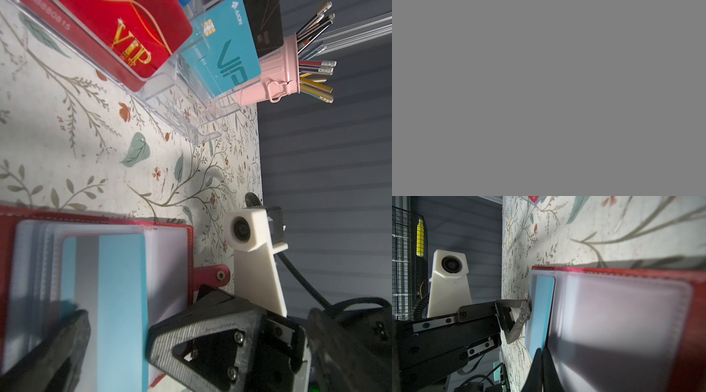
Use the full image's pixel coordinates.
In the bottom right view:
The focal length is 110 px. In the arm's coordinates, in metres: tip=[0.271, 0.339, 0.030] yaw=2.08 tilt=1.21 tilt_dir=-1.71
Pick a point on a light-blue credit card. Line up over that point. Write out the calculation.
Light-blue credit card: at (541, 304)
Where the gripper would land: (552, 352)
Error right in the image ~ -0.017 m
Error up in the image ~ 0.040 m
Image right, in the arm's axes = (cos(yaw), sin(yaw)) = (cos(2.08), sin(2.08)) = (-0.487, 0.873)
Image up, in the arm's axes = (-sin(yaw), cos(yaw)) = (-0.873, -0.487)
Move = error right * image right + error up * image up = -0.017 * (-0.487, 0.873) + 0.040 * (-0.873, -0.487) = (-0.027, -0.034) m
New position = tip + move = (0.271, 0.339) + (-0.027, -0.034) = (0.244, 0.305) m
Distance to move = sqrt((-0.027)**2 + (-0.034)**2) = 0.043 m
Lined up already (within 0.02 m)? 0.043 >= 0.02, so no
